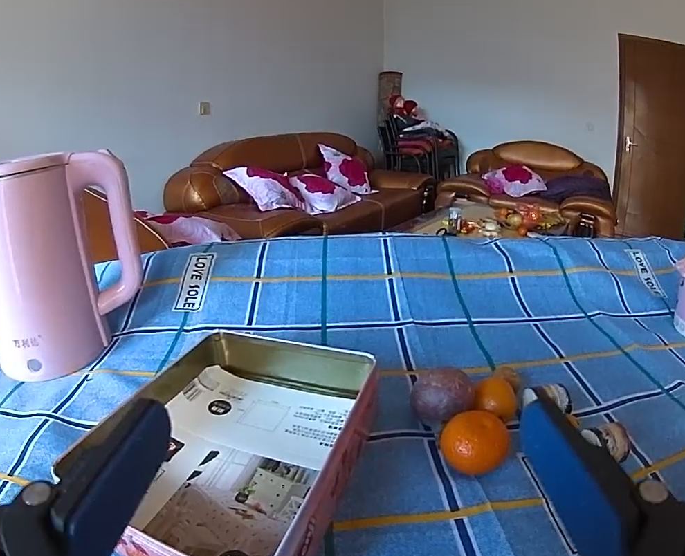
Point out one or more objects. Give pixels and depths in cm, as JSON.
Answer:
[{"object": "pink tin box", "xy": [300, 532], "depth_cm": 17.5}, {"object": "purple passion fruit", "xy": [441, 395], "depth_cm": 27.8}, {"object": "pink kettle", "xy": [41, 265], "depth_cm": 32.6}]

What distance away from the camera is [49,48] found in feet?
5.322

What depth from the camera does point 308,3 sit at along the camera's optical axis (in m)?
3.212

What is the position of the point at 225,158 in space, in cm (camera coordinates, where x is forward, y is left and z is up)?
(260.6, 76.2, 78.1)

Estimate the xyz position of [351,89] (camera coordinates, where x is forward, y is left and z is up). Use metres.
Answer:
(3.959, -0.092, 1.892)

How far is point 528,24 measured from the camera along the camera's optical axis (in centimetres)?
344.0

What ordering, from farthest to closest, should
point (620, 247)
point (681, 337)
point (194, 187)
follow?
point (194, 187) → point (620, 247) → point (681, 337)

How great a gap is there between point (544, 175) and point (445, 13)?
6.862 feet

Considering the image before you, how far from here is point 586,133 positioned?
350.4 cm

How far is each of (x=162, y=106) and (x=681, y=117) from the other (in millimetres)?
4517

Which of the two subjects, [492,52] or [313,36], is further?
[492,52]

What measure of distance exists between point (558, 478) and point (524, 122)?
442.1 centimetres

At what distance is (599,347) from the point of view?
1.259ft

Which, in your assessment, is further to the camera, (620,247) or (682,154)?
(682,154)

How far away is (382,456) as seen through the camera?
273 mm

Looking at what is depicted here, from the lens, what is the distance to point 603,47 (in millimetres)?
3132

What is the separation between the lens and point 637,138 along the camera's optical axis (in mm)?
3253

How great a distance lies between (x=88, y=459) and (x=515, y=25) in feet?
15.406
